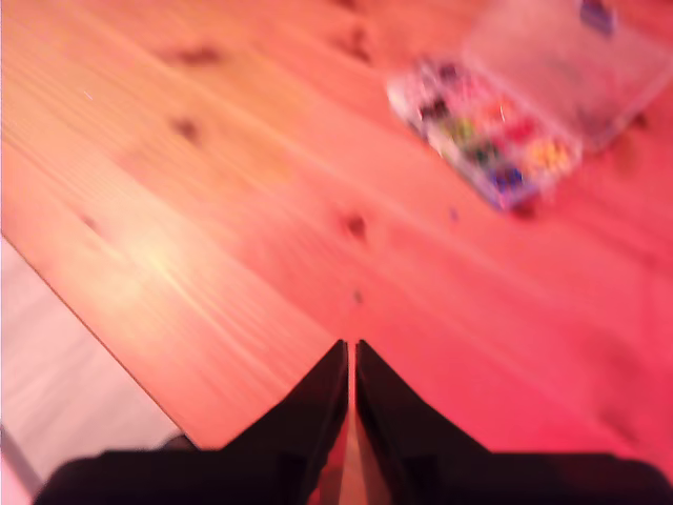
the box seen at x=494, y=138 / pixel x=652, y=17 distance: 18.9 centimetres
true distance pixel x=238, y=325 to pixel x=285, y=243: 5.9 centimetres
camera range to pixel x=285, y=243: 29.6 centimetres
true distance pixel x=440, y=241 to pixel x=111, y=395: 20.2 centimetres
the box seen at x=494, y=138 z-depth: 30.7 centimetres
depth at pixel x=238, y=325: 27.0 centimetres
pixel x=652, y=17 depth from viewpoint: 36.8 centimetres
